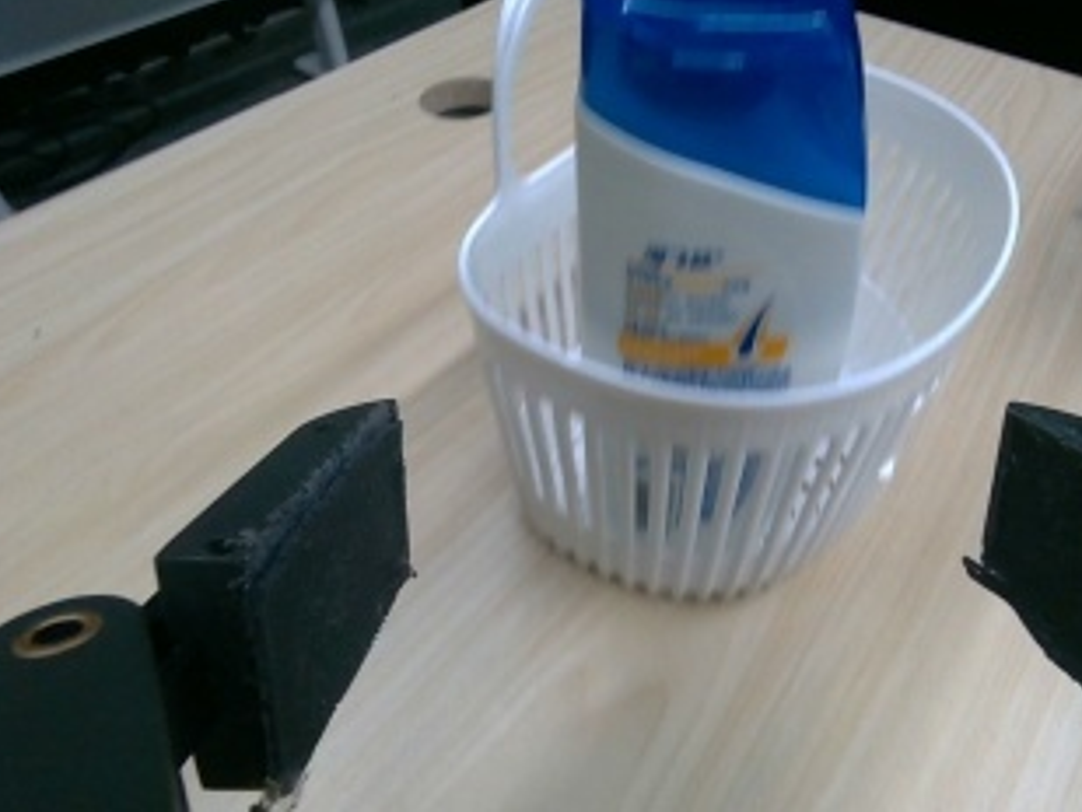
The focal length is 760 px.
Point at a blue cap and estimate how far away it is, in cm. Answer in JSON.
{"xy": [719, 50], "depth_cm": 11.9}
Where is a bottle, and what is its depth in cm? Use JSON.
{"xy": [719, 155], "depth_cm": 12.9}
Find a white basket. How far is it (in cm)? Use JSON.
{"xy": [688, 488], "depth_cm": 17.8}
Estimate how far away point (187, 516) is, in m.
0.245
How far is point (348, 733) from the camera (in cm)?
20.3
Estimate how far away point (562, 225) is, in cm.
23.3
